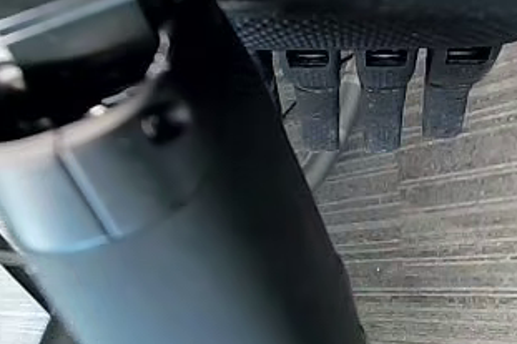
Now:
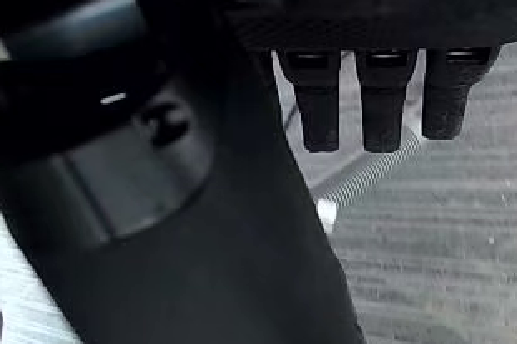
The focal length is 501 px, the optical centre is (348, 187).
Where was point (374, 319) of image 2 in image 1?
hidden
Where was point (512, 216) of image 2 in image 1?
[395, 248]
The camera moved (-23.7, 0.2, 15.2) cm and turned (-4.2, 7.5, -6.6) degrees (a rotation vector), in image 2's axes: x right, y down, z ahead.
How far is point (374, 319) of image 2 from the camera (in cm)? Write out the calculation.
Same point in image 1: hidden, so can't triangulate
Depth by eye ≈ 69.9 cm
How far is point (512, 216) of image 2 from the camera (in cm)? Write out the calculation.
Same point in image 1: (395, 248)
Lens distortion: small
Without the rotation = (395, 248) rotated by (4.2, -7.5, 6.6) degrees = (324, 212)
Parallax in x = 324 − 512 = -188 px
Pixels from centre = 324 − 348 = -24 px
Depth = (focal length × move right − pixels from centre × move ahead) / parallax = (501 × (-23.7) − (-24) × 15.2) / (-188) = (-11873.7 − (-364.8)) / (-188) = -11508.9 / (-188) = 61.2 cm
